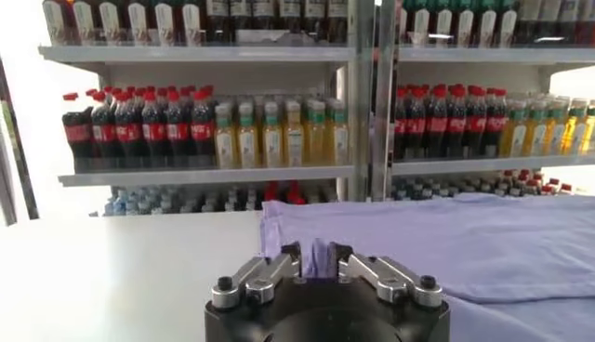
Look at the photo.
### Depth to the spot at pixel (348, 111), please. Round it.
38 in

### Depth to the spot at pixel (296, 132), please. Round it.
38 in

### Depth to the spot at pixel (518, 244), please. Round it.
14 in

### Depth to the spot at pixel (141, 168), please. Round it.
37 in

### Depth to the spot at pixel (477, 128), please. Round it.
40 in

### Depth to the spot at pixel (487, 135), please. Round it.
41 in

